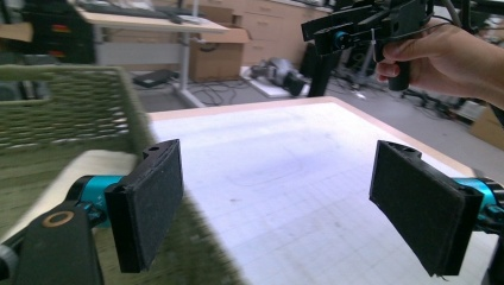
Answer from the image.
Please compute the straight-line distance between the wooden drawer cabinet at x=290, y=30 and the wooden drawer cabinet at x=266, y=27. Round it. ~35 centimetres
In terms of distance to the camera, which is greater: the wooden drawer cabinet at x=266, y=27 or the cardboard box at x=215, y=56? The wooden drawer cabinet lies farther out.
